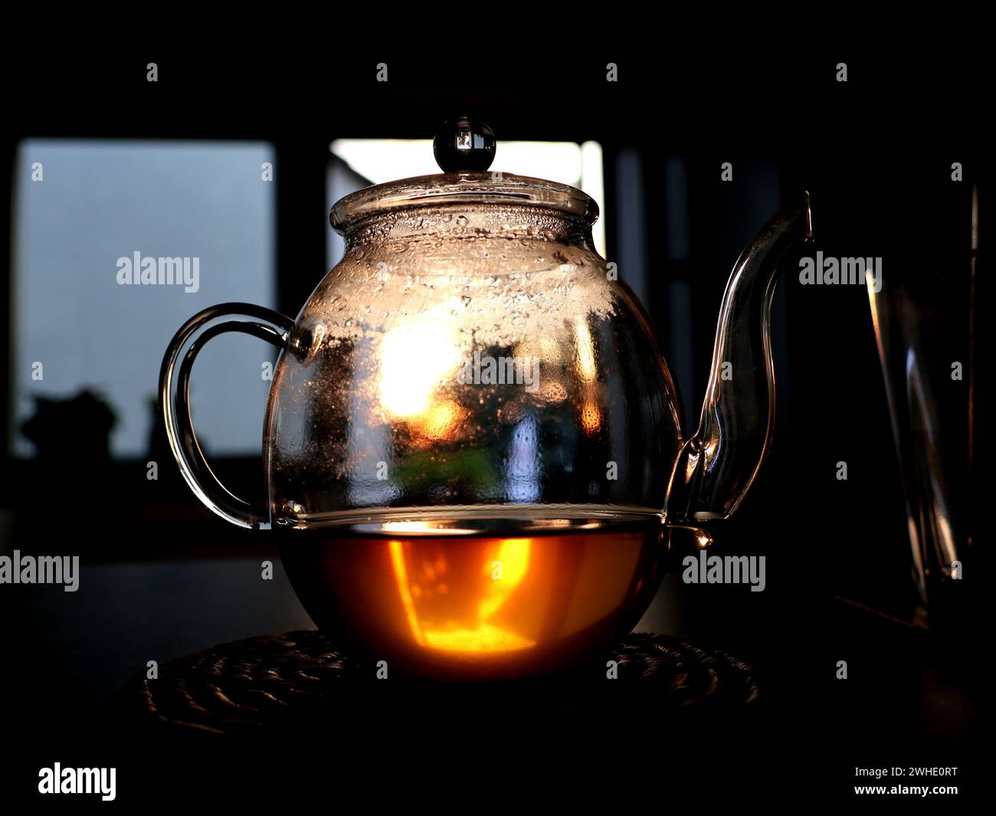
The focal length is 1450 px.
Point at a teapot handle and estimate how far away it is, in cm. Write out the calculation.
Pixel: (181, 401)
Opposite edges: (205, 506), (219, 305)
Size in pixels = sqrt((219 - 205)^2 + (506 - 305)^2) = 201 px
Physical size: about 6.5 cm
Distance from the camera = focal length * physical size / size in pixels = 1450 * 6.5 / 201 = 46.9 cm
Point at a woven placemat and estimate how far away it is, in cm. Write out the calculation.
Pixel: (352, 695)
Opposite edges: (119, 699), (756, 685)
Size in pixels = sqrt((756 - 119)^2 + (699 - 685)^2) = 637 px
Physical size: about 18.8 cm
Distance from the camera = focal length * physical size / size in pixels = 1450 * 18.8 / 637 = 42.8 cm
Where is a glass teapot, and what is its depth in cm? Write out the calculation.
Pixel: (484, 421)
Opposite edges: (200, 496), (768, 347)
Size in pixels = sqrt((768 - 200)^2 + (496 - 347)^2) = 587 px
Physical size: about 18.4 cm
Distance from the camera = focal length * physical size / size in pixels = 1450 * 18.4 / 587 = 45.5 cm
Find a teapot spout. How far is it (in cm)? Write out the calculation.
Pixel: (738, 381)
Opposite edges: (702, 519), (807, 193)
Size in pixels = sqrt((807 - 702)^2 + (519 - 193)^2) = 342 px
Physical size: about 11.0 cm
Distance from the camera = focal length * physical size / size in pixels = 1450 * 11.0 / 342 = 46.6 cm
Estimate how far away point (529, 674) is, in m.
0.432
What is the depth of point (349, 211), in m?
0.482
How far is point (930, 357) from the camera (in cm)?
55.2
